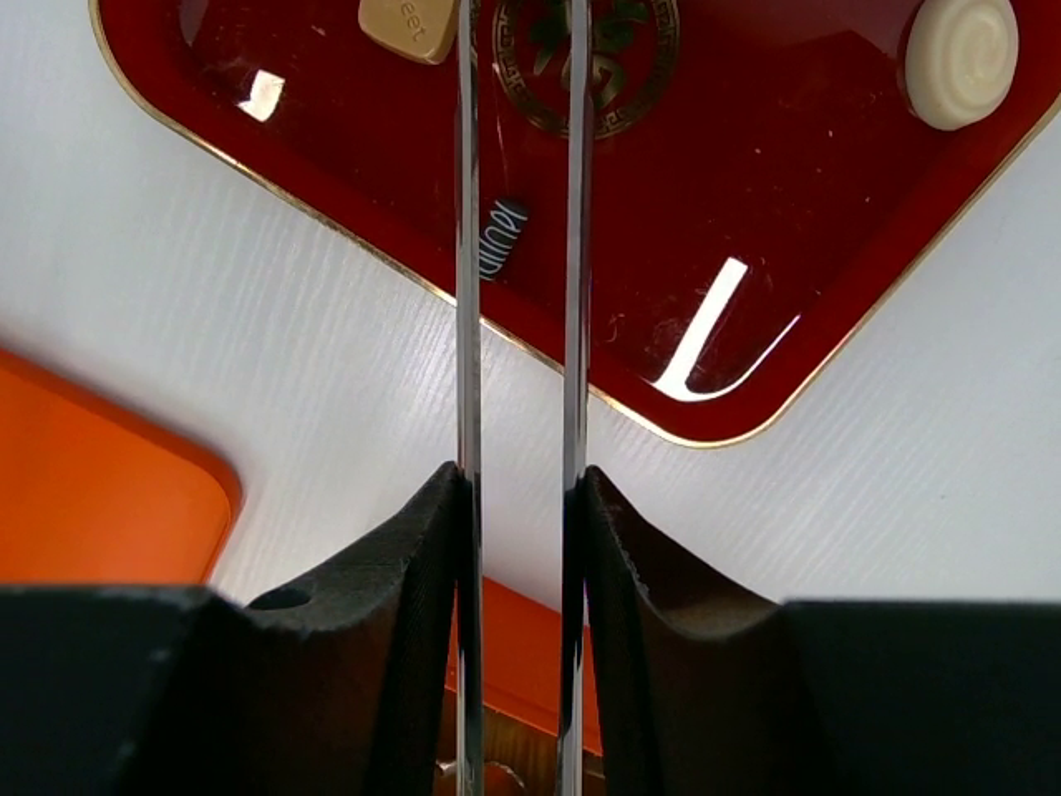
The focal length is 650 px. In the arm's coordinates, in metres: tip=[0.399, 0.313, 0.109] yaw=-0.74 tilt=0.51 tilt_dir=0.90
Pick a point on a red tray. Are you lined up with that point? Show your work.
Red tray: pixel (771, 183)
Spot straight below the gripper: (534, 356)
Offset right in the image ≈ 0.074 m
Offset up in the image ≈ 0.061 m
Image right, in the arm's axes = (cos(yaw), sin(yaw)) = (cos(-0.74), sin(-0.74)) = (0.738, -0.674)
Image up, in the arm's axes = (-sin(yaw), cos(yaw)) = (0.674, 0.738)
Move = offset right · image right + offset up · image up = 0.074 · (0.738, -0.674) + 0.061 · (0.674, 0.738) = (0.096, -0.005) m
Target = tip + move = (0.399, 0.313) + (0.096, -0.005) = (0.495, 0.308) m
Length of the move = √(0.096² + (-0.005)²) = 0.096 m
Lined up (within 0.02 m)? 0.096 ≥ 0.02, so no
